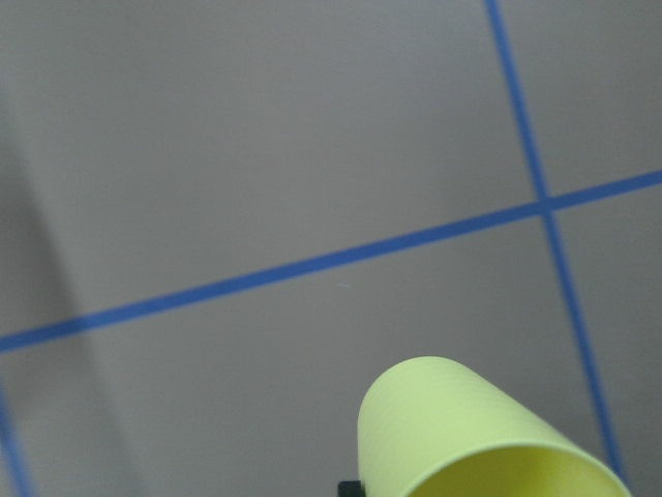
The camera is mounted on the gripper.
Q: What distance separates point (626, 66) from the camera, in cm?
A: 35.7
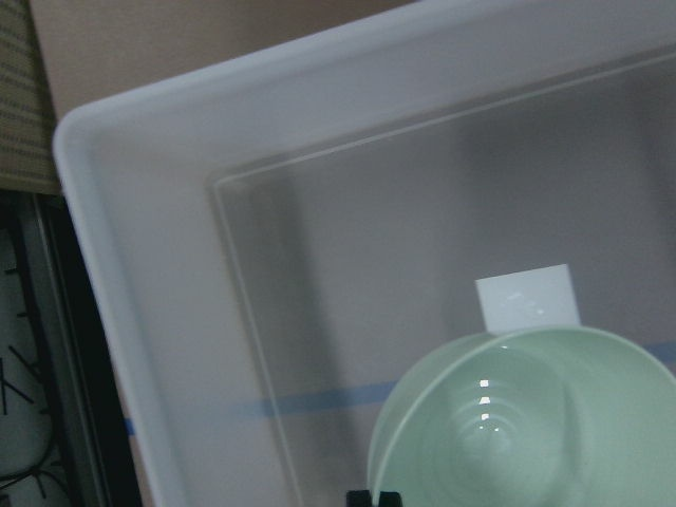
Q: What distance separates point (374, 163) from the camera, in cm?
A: 24.5
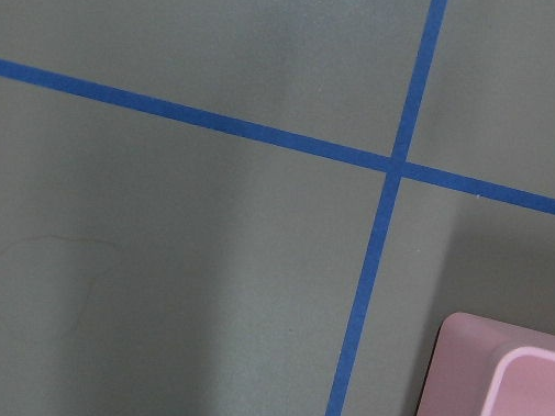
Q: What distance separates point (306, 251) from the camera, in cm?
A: 32.4
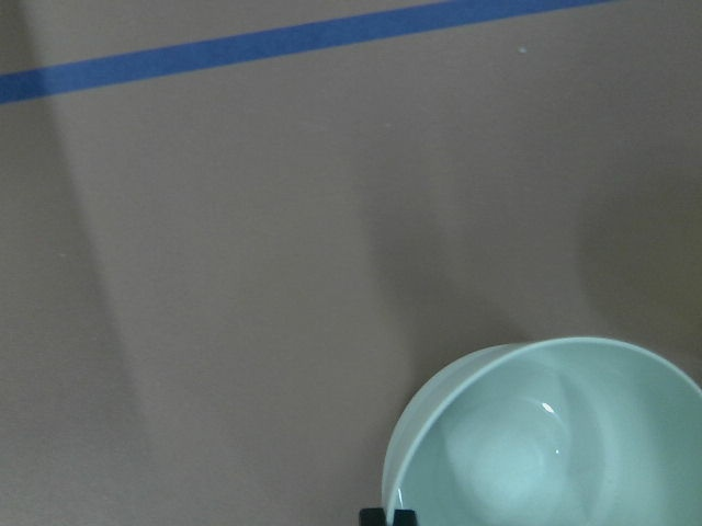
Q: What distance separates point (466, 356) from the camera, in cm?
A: 20.3
